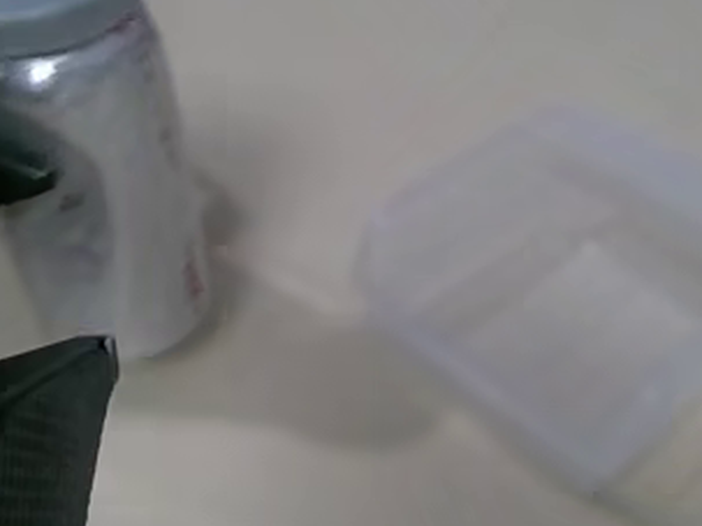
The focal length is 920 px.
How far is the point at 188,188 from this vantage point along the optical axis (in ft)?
0.883

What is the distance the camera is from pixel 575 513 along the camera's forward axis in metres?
0.249

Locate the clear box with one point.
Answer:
(585, 297)

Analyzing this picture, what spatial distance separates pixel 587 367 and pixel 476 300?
4.5cm

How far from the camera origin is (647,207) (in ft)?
1.145

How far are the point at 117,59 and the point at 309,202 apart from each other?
135mm

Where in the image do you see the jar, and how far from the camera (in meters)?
(96, 165), 0.234 meters

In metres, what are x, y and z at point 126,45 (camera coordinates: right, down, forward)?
(-0.055, -0.053, 0.225)

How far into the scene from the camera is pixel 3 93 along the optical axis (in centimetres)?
21.7

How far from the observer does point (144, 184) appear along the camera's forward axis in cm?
24.7

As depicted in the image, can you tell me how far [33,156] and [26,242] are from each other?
35 millimetres

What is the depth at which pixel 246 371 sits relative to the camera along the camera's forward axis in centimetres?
29.1

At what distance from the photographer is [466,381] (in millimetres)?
283

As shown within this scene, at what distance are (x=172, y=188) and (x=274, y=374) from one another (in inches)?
2.74

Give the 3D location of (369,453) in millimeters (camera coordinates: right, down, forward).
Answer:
(5, 56, 267)

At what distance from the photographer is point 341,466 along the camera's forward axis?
0.263m
